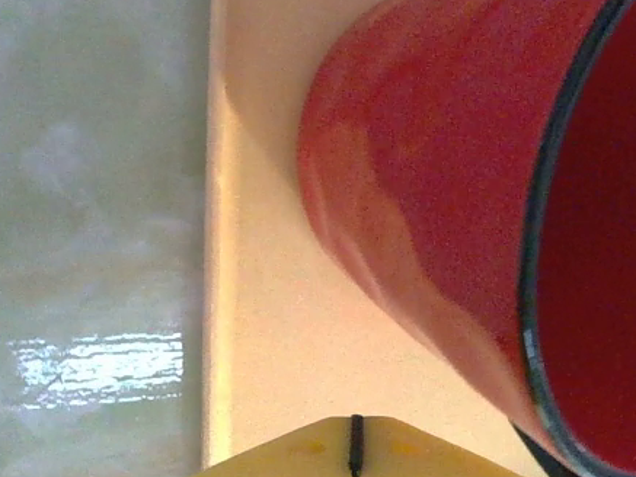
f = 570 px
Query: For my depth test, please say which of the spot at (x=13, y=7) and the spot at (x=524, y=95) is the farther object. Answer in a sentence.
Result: My answer is the spot at (x=13, y=7).
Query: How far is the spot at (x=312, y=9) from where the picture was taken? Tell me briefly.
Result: 13.2 cm, roughly.
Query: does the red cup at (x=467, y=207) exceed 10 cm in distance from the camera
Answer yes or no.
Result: no
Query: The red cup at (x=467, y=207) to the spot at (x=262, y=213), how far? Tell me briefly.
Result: About 7.6 cm apart.
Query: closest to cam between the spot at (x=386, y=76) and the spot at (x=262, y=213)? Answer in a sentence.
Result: I'd say the spot at (x=386, y=76).
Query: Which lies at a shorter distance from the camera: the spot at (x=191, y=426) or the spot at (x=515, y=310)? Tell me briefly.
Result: The spot at (x=515, y=310), by the look of it.
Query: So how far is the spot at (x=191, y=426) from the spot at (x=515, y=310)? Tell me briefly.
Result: Somewhere around 10.9 cm.
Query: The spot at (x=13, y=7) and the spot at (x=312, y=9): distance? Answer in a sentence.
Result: It's about 6.1 cm.
